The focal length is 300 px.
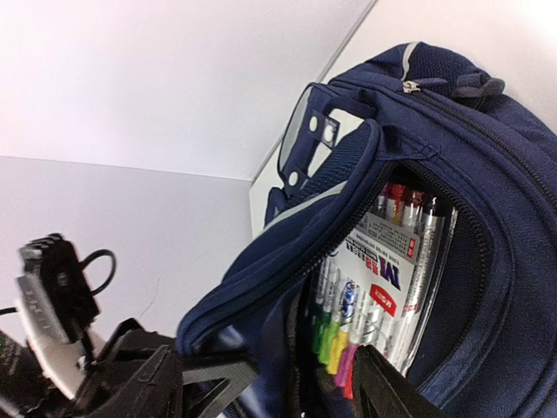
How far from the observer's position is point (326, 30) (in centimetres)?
48.5

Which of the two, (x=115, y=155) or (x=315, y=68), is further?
(x=115, y=155)

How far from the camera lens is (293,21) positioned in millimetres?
464

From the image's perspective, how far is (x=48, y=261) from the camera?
119mm

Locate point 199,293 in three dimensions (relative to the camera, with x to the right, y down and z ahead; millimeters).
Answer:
(-184, 211, 727)

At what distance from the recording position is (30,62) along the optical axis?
1.367 ft

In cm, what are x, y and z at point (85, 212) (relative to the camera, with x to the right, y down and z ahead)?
(-49.6, 0.8, 69.4)

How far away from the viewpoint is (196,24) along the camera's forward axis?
1.471 feet

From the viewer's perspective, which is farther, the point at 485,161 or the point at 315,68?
the point at 315,68

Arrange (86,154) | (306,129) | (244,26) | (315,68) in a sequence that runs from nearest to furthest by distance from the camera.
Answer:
(306,129) < (244,26) < (315,68) < (86,154)

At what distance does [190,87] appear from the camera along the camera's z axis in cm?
57.8

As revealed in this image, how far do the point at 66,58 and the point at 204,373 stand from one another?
61.7 centimetres

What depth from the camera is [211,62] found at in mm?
529

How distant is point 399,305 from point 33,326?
187mm

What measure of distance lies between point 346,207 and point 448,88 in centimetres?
14.9

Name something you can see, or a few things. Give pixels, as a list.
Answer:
- pen pack (383,279)

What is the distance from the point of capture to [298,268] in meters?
0.12

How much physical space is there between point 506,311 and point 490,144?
0.07 meters
